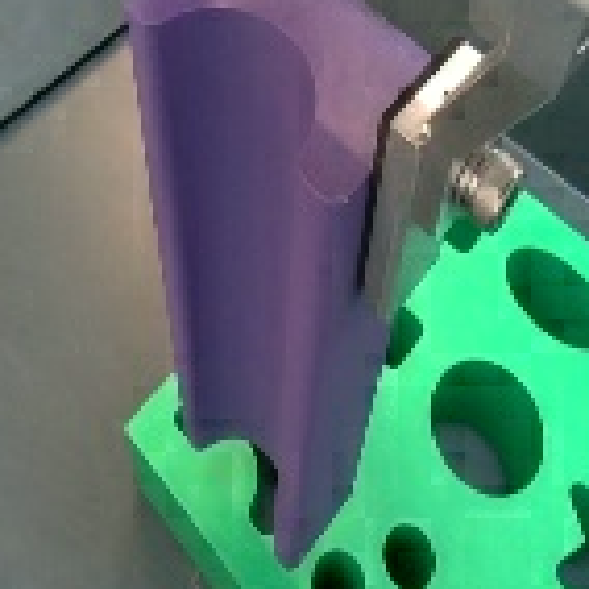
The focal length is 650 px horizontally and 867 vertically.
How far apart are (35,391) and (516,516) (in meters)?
0.249

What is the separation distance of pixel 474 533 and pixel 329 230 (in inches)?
7.88

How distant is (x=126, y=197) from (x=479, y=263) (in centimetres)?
21.9

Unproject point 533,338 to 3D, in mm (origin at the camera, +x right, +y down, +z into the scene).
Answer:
(118, 16, 328)

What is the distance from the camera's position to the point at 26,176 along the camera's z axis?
0.415m

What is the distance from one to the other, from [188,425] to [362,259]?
0.409ft

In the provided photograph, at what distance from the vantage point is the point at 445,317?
1.082 ft

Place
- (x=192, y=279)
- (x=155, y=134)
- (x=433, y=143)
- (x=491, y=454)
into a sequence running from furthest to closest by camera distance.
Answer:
(x=491, y=454)
(x=192, y=279)
(x=155, y=134)
(x=433, y=143)

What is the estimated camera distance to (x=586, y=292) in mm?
349

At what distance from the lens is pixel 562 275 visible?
14.06 inches

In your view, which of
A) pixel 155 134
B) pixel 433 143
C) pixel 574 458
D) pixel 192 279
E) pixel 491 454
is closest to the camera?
pixel 433 143

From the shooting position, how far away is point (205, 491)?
28.1cm

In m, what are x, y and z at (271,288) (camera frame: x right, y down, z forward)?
(-0.007, -0.001, 0.182)

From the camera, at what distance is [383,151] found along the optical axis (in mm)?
110

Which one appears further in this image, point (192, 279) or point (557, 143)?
point (557, 143)

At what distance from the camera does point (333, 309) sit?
0.439 ft

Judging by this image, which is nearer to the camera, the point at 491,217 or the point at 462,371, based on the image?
the point at 491,217

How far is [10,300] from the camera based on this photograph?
0.373m

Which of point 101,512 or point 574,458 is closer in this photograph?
point 574,458

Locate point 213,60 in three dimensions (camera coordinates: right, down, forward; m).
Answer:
(-0.018, -0.039, 0.142)

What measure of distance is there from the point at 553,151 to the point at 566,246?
0.350 ft

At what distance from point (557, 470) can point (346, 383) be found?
176mm

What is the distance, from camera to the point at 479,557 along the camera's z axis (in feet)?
0.913
